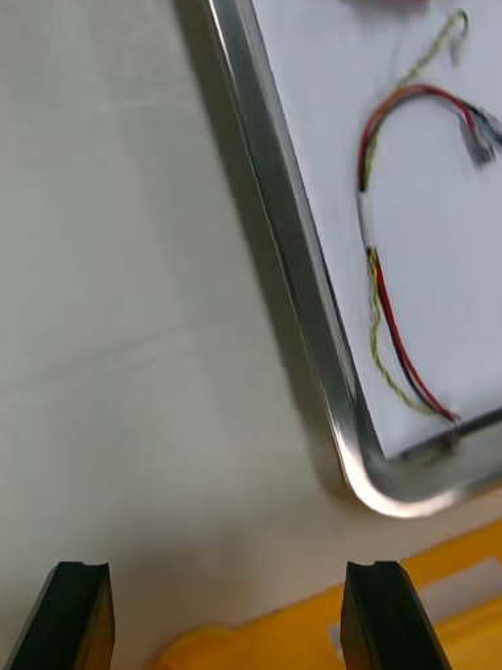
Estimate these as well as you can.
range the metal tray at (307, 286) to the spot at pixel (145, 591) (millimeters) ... 173
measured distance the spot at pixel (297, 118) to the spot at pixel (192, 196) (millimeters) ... 55
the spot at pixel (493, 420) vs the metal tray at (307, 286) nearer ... metal tray at (307, 286)
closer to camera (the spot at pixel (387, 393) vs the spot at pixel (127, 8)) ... spot at pixel (127, 8)
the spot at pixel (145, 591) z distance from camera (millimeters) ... 260
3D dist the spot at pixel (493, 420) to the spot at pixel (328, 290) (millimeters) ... 117
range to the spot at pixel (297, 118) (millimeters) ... 217
